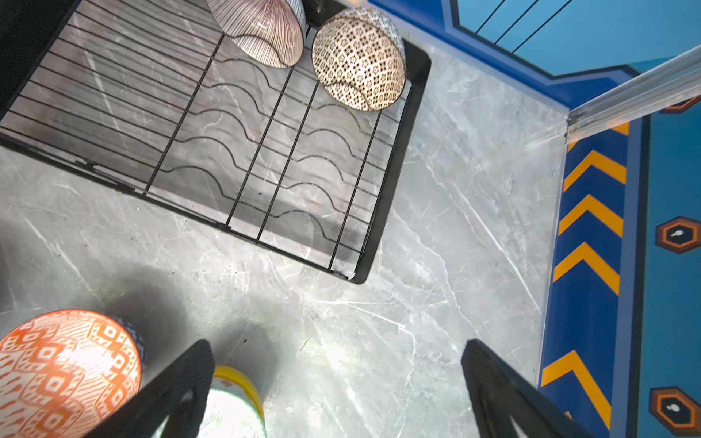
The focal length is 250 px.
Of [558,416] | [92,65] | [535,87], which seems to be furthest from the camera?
[535,87]

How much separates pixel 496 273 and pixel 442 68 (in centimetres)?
31.4

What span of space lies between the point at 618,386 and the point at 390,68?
488 mm

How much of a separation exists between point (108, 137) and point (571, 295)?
697 millimetres

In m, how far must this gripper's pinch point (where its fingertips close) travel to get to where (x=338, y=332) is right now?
0.236

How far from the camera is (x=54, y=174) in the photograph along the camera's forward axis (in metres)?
0.270

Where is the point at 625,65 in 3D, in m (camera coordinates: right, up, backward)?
(0.440, 0.212, -0.380)

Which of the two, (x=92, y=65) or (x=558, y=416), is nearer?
(x=558, y=416)

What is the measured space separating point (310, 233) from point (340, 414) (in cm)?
21.0

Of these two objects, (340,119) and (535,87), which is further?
(535,87)

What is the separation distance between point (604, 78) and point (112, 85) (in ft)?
2.363

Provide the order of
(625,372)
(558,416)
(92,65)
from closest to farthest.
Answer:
(558,416), (92,65), (625,372)

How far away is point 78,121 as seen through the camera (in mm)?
280

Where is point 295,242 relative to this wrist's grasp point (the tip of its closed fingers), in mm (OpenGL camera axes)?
(-58, 14, -218)

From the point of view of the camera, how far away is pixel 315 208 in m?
0.322

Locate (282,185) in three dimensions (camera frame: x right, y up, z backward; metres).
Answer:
(-0.077, 0.031, -0.317)

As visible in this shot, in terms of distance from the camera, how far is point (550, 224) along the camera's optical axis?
0.404 metres

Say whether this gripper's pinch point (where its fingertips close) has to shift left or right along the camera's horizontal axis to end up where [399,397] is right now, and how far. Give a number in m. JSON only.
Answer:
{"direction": "right", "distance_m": 0.075}

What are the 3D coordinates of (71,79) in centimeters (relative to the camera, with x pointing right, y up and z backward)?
(-31.3, 14.4, -28.4)

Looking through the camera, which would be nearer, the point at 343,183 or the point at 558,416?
the point at 558,416

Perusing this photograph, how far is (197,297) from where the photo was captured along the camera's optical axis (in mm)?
284

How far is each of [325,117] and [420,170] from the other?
15.5 cm

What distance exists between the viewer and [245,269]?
29.8cm

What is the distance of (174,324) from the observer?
27.6 cm

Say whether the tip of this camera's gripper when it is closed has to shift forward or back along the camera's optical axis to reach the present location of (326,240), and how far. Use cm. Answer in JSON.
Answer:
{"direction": "forward", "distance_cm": 22.6}

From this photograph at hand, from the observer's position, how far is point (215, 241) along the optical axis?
11.61 inches

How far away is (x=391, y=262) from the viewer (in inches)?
13.30
